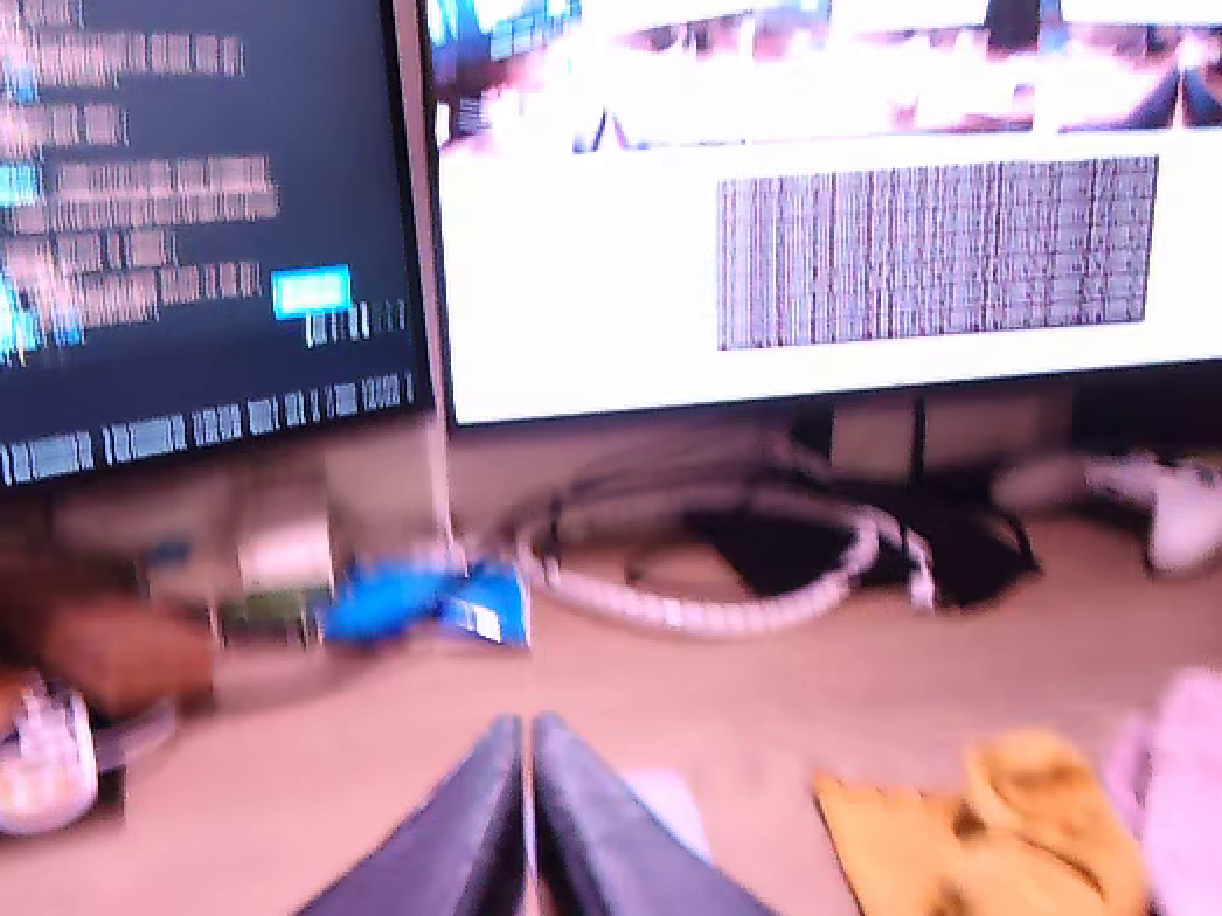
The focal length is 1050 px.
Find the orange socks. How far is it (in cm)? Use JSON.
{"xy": [989, 842], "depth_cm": 33.6}
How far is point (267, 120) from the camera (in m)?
0.505
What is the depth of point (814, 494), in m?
0.612
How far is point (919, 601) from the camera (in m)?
0.502
